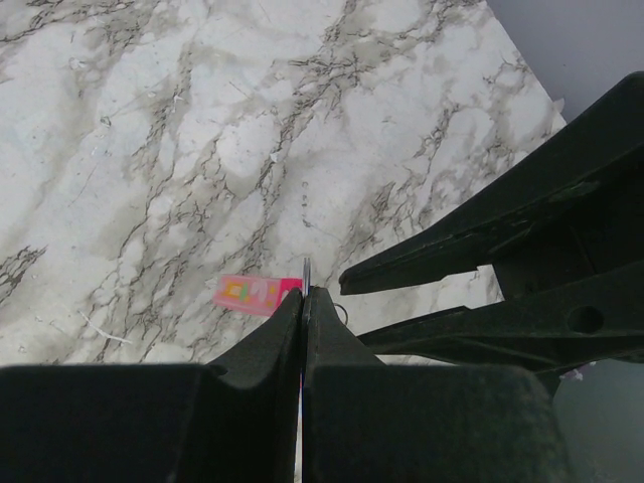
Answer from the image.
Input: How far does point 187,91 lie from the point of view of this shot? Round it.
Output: Approx. 32 centimetres
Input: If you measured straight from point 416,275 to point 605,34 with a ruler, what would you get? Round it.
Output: Approx. 53 centimetres
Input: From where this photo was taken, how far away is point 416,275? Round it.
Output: Approx. 17 centimetres
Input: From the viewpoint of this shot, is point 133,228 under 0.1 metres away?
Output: No
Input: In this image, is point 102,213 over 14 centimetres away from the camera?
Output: Yes
